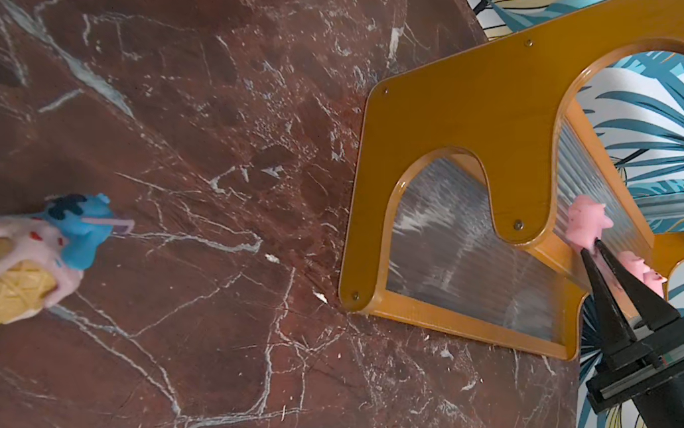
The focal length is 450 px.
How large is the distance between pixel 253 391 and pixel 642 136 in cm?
72.4

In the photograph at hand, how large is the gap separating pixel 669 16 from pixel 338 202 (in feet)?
0.851

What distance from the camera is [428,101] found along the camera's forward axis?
0.352 meters

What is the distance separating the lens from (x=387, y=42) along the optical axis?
1.444ft

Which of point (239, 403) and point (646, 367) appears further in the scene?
point (239, 403)

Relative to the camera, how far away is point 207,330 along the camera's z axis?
0.292 m

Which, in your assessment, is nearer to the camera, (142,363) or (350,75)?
(142,363)

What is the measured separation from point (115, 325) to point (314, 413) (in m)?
0.147

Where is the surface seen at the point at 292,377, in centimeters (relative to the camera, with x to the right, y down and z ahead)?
(-3.2, 10.9, 32.8)

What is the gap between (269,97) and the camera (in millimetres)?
340

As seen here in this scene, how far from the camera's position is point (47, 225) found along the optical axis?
0.220 metres

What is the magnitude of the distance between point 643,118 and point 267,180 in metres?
0.646

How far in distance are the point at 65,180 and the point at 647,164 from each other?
0.848 metres

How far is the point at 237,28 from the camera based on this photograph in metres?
0.330

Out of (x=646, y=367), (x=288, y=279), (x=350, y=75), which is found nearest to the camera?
(x=646, y=367)

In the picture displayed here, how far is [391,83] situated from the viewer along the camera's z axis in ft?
1.287

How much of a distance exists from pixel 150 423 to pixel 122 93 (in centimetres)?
16.6

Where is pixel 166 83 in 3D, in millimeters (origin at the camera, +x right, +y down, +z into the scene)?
(-95, -69, 293)

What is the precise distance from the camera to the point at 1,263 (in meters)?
0.202

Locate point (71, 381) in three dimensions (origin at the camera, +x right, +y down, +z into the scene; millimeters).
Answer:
(-123, 75, 246)

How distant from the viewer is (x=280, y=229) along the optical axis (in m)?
0.334

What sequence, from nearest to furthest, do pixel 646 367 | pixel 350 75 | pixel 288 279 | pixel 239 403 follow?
pixel 646 367 < pixel 239 403 < pixel 288 279 < pixel 350 75

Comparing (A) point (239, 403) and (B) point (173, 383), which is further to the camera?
(A) point (239, 403)
